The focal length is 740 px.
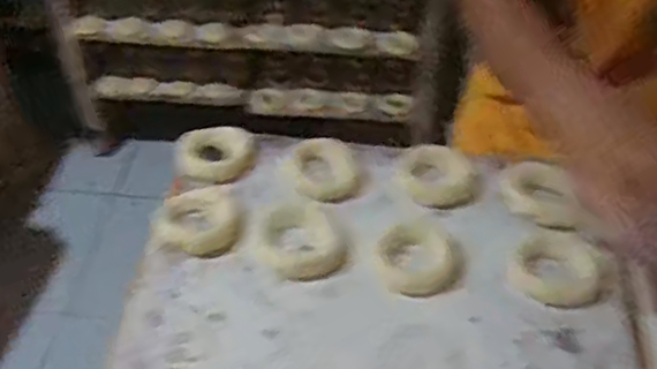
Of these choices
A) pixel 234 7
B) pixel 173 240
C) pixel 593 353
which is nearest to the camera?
pixel 593 353

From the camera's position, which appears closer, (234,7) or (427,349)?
(427,349)

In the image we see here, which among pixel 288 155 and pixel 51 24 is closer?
pixel 288 155

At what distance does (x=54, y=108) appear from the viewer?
1.88 meters

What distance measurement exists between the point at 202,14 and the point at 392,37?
48.5 centimetres

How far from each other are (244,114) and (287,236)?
133.7cm

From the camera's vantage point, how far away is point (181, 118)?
1.95 metres

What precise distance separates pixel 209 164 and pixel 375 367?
10.24 inches

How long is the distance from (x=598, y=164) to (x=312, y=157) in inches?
10.40

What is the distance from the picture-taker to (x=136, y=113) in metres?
1.95

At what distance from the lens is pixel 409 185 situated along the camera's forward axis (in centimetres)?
71.3

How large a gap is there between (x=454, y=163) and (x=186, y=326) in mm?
307

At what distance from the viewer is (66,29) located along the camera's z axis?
1863 mm

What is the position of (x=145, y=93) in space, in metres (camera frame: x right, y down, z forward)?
(-0.484, -0.240, 1.954)

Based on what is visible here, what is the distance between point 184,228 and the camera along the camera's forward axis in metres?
0.67

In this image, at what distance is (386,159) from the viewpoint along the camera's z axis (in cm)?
74.4

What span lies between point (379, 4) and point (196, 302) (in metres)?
1.27

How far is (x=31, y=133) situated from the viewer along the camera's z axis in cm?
178.7

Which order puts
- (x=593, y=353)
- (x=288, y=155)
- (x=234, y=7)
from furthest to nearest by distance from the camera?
(x=234, y=7), (x=288, y=155), (x=593, y=353)

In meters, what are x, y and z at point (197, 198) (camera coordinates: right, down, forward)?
(-0.122, 0.013, 0.686)

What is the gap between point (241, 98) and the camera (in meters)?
1.98

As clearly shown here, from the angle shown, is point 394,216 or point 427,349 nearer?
point 427,349

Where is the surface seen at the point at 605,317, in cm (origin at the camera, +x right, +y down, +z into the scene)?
(22.6, 10.9, 61.5)
